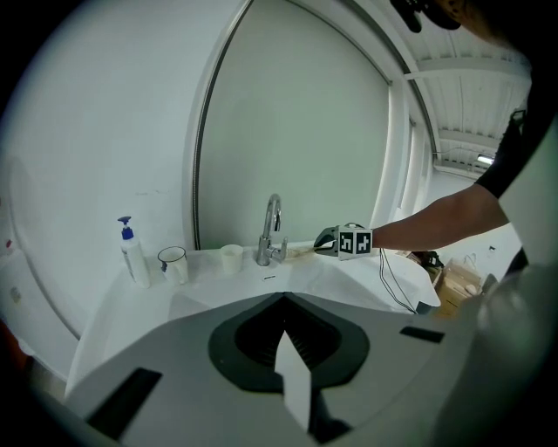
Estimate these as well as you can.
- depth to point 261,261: 18.0 inches
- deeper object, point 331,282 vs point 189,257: Point 331,282
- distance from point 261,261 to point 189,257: 9.6 inches
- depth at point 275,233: 28.8 inches
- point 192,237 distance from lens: 20.1 inches
